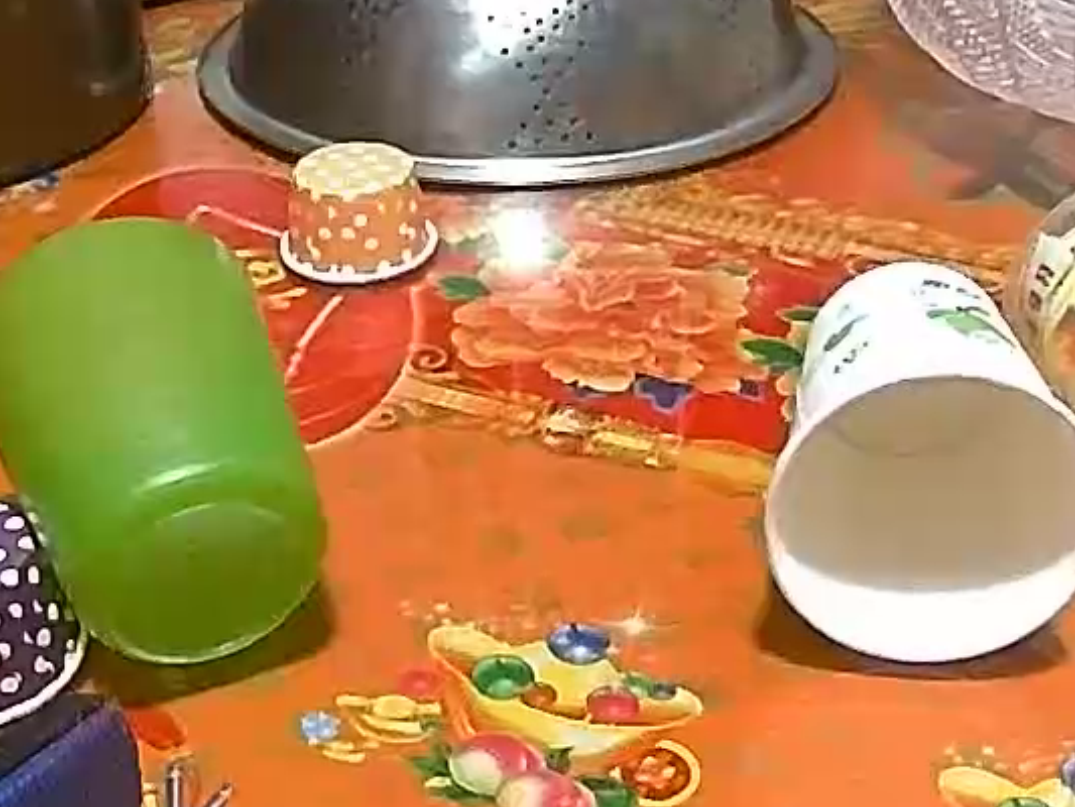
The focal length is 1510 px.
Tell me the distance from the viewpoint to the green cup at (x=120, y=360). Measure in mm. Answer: It's roughly 310 millimetres from the lens.
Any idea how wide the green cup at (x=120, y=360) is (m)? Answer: My estimate is 0.062 metres.
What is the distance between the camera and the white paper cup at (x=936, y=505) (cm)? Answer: That's 31.2 centimetres.
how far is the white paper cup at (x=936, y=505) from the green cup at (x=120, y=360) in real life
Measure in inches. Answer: It comes to 6.9 inches.
